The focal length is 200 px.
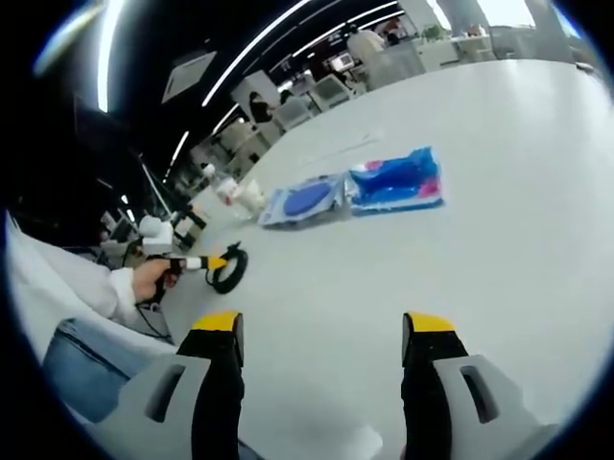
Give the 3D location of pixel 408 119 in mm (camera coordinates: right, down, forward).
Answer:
(209, -244, 392)

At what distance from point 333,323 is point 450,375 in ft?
0.497

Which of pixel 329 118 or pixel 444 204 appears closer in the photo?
pixel 444 204

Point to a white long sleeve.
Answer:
(67,278)

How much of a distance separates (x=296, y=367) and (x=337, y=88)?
2.771 meters

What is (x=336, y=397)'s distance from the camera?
12.9 centimetres

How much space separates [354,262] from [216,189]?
1.278ft

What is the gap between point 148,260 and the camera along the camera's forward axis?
0.909ft

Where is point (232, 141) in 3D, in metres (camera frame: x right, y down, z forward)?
(-2.232, -2.182, 4.670)

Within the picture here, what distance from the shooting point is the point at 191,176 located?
460.3cm

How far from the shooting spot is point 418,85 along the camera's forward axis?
53.3 cm

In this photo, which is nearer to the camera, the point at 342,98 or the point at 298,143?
the point at 298,143

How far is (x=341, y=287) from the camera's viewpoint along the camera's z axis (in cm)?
21.5

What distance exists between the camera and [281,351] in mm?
194

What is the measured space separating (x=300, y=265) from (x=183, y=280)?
1.688 ft

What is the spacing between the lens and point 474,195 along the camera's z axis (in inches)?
7.05

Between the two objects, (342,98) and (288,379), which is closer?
(288,379)

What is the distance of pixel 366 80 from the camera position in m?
2.205
